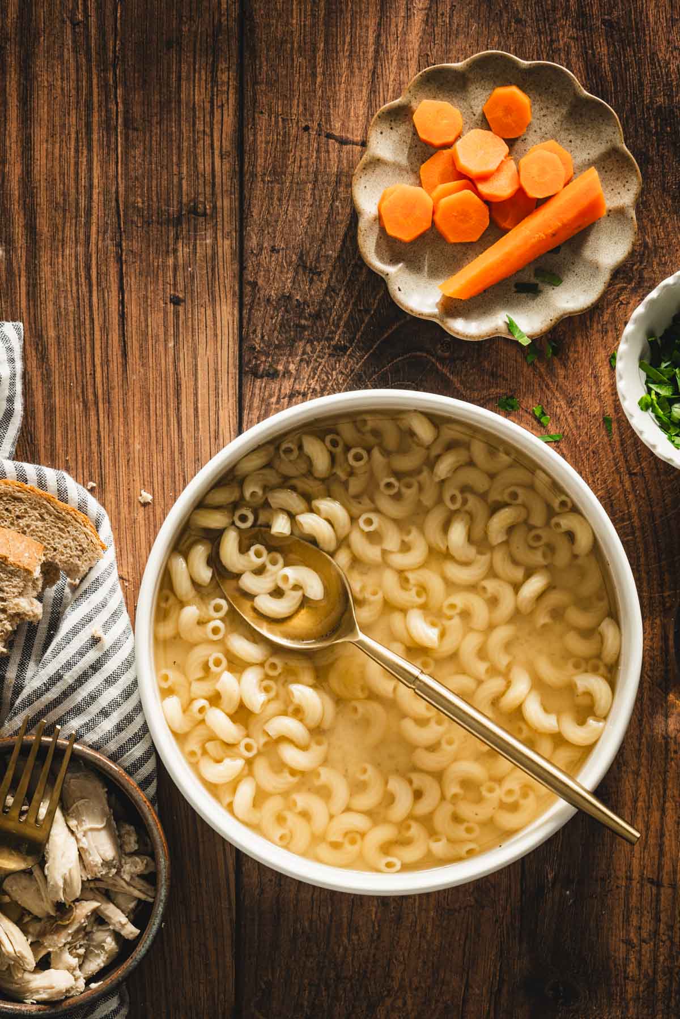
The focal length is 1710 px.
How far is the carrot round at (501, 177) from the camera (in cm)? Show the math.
Opposite edges: (479, 194), (516, 165)
True span ≈ 2.1 cm
Apparent span = sqrt((516 - 479)^2 + (194 - 165)^2) = 47 px
Distance = focal length * true span / apparent span = 1710 * 2.1 / 47 = 76.4 cm
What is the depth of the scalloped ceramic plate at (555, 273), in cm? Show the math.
Opposite edges: (489, 50), (488, 339)
True span ≈ 12.9 cm
Apparent span = sqrt((489 - 488)^2 + (339 - 50)^2) = 289 px
Distance = focal length * true span / apparent span = 1710 * 12.9 / 289 = 76.3 cm
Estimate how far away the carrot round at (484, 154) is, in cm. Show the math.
Opposite edges: (492, 132), (461, 174)
True span ≈ 2.3 cm
Apparent span = sqrt((492 - 461)^2 + (174 - 132)^2) = 52 px
Distance = focal length * true span / apparent span = 1710 * 2.3 / 52 = 75.6 cm
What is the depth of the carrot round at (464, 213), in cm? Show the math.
Opposite edges: (433, 216), (489, 216)
True span ≈ 2.5 cm
Apparent span = 489 - 433 = 56 px
Distance = focal length * true span / apparent span = 1710 * 2.5 / 56 = 76.3 cm
